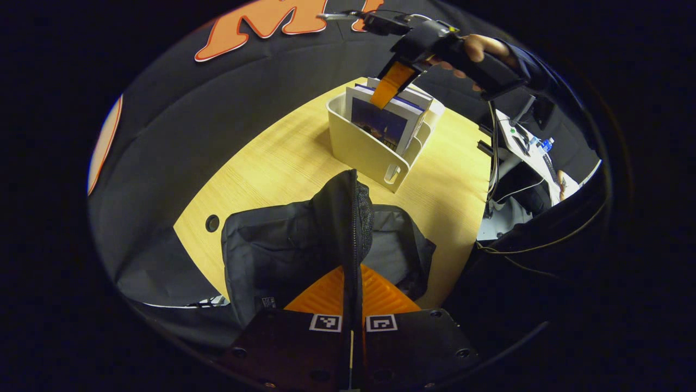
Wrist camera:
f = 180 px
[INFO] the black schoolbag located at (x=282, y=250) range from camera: 32.7 cm
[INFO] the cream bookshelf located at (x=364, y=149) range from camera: 40.2 cm
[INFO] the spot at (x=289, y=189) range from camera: 46.7 cm
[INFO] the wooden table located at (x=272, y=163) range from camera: 49.9 cm
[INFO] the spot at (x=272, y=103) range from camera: 47.3 cm
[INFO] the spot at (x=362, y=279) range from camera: 10.7 cm
